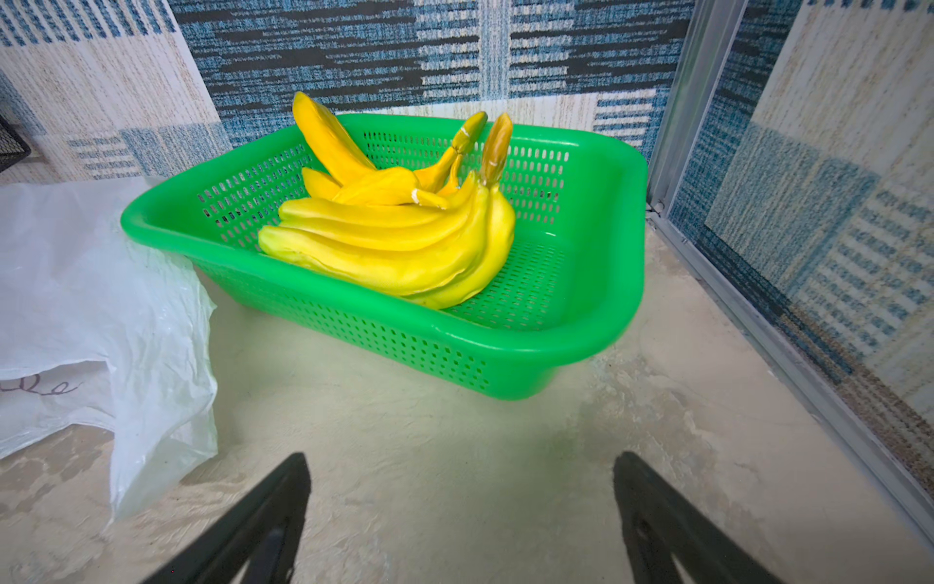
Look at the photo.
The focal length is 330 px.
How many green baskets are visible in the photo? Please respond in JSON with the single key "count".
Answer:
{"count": 1}
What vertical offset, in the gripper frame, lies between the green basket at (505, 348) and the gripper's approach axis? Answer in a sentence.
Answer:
Viewed through the wrist-mounted camera, the green basket at (505, 348) is displaced vertically from the gripper's boresight by 0.1 in up.
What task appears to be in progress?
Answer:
Moving bananas into or out of a basket
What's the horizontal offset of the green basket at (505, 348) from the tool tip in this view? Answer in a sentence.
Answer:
The lateral shift required before the jaws line up with the green basket at (505, 348) is 0.7 in right.
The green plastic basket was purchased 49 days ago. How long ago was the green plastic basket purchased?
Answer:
49 days ago
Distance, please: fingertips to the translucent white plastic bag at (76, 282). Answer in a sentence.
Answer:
The distance separating the translucent white plastic bag at (76, 282) from the fingertips is 11.2 in.
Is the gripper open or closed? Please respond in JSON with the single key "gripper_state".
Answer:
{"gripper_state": "open"}
